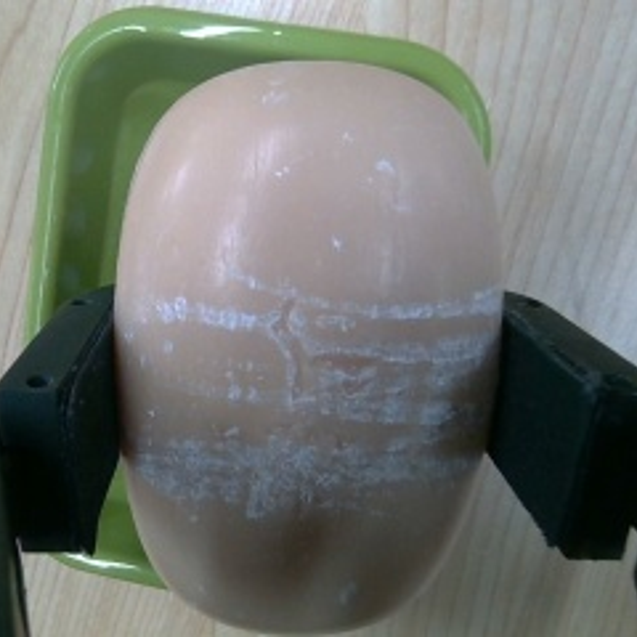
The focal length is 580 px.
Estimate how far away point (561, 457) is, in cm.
7.1
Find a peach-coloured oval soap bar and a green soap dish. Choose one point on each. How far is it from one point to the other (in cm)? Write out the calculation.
Peach-coloured oval soap bar: at (306, 303), depth ≈ 6.8 cm
Green soap dish: at (147, 51), depth ≈ 12.1 cm
Gap in the image plane ≈ 6.1 cm
Depth gap = 12.1 - 6.8 = 5.3 cm
Distance = sqrt(gap in the image plane^2 + depth gap^2) = sqrt(6.1^2 + 5.3^2) = 8.1 cm
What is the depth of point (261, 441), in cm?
7.2
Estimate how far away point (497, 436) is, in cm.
8.4
